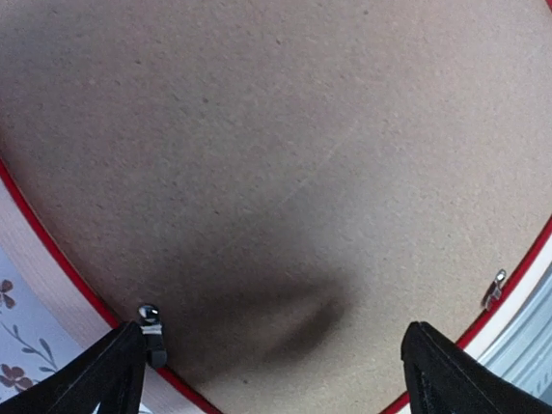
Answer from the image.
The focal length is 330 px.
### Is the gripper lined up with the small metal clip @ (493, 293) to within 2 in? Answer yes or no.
No.

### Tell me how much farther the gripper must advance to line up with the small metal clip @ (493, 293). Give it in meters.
0.037 m.

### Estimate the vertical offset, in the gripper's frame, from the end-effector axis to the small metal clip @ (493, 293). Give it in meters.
Down 0.027 m.

